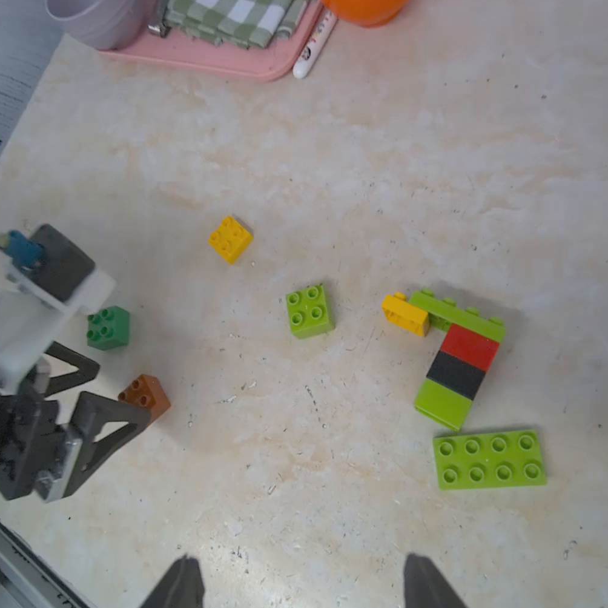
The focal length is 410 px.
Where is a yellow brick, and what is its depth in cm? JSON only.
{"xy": [410, 318], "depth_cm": 27.9}
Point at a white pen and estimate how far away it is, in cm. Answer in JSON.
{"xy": [301, 68], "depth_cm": 39.0}
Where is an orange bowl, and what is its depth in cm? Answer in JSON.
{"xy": [362, 0], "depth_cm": 33.8}
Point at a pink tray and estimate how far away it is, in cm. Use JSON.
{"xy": [176, 50], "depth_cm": 45.8}
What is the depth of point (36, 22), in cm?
56.3
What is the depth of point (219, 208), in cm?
39.3
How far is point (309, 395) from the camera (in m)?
0.319
